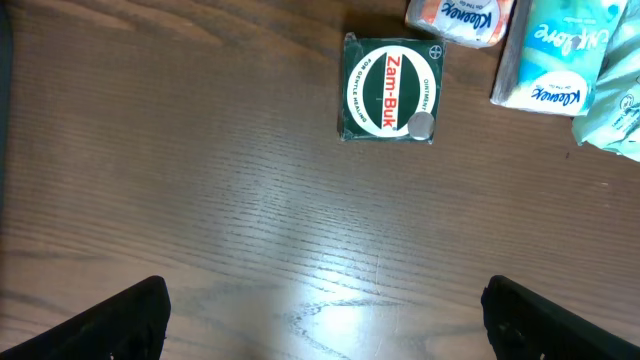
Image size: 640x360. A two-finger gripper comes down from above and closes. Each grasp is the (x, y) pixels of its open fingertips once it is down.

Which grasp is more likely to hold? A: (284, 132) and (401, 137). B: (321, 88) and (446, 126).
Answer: B

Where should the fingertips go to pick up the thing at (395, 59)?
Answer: [[325, 88], [446, 94]]

